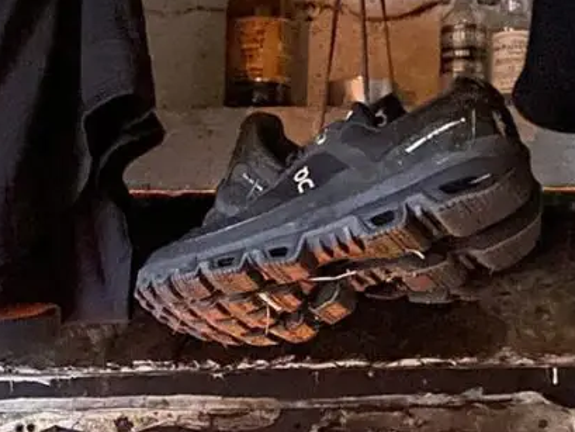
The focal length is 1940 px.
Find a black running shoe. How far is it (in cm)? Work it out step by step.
Position in the image: (349, 218)
Opposite edges: (139, 300), (525, 155)
Size in the image = √((525 - 139)² + (300 - 155)²) = 412 px
Actual size ≈ 27.7 cm
Distance = focal length · actual size / size in the image = 1940 · 27.7 / 412 = 130.4 cm
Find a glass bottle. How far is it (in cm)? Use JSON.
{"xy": [259, 30], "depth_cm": 152.3}
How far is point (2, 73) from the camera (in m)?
1.378
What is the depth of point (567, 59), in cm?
130.2
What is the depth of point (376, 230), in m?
1.270
